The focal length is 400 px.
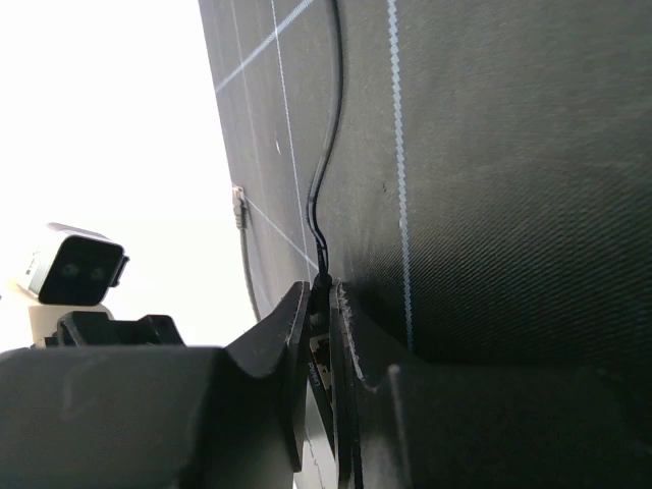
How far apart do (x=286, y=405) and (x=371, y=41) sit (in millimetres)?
86

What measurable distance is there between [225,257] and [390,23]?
0.510 m

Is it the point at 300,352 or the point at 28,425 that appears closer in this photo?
the point at 28,425

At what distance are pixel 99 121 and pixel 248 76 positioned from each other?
1.024 feet

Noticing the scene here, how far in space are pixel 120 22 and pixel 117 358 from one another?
54.3cm

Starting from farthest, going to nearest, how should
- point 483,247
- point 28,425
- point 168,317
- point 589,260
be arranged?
point 168,317 → point 483,247 → point 589,260 → point 28,425

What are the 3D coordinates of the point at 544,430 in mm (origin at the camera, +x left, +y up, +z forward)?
(-17, -14, 31)

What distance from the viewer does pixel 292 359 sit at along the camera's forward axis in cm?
8.0

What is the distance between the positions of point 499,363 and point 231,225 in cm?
51.1

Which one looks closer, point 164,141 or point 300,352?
point 300,352

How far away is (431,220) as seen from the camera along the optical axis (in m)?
0.090

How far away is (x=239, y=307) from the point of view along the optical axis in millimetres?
599

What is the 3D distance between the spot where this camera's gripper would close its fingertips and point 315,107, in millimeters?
69

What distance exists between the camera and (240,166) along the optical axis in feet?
1.259

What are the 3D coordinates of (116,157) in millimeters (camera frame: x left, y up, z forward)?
(261, 107, 491)

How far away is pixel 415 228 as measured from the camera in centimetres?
9.7

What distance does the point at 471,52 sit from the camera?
6.7 centimetres

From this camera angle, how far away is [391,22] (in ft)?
0.292

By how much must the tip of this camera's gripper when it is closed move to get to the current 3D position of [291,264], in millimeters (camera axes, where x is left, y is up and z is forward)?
(20, 5, 103)

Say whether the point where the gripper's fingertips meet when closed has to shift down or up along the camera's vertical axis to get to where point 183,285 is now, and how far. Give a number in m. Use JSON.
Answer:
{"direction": "down", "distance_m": 0.041}

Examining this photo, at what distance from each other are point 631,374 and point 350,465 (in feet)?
0.167

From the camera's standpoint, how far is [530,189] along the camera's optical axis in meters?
0.061

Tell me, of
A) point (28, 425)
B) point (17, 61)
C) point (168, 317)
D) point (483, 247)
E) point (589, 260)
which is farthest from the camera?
point (17, 61)

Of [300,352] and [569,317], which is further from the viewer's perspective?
[300,352]

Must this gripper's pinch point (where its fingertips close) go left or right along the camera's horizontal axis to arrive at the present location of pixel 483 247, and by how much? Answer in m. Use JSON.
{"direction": "right", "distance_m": 0.032}

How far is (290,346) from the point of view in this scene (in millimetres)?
85

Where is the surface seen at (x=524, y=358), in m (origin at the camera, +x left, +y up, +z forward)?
(-0.035, -0.020, 0.071)
